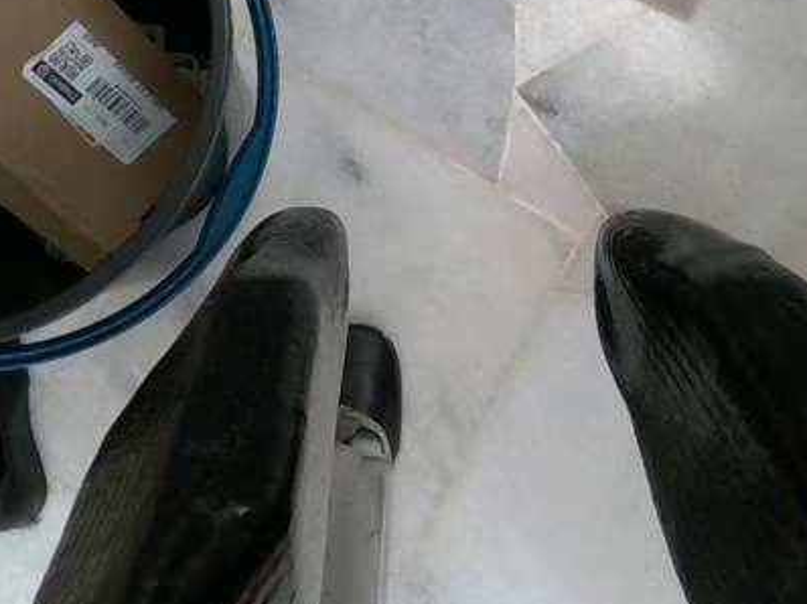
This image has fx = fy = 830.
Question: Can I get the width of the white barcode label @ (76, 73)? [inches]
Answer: About 1.9 inches

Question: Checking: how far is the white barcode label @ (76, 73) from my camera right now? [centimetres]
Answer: About 55.1 centimetres

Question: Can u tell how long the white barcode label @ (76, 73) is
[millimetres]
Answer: About 95 millimetres

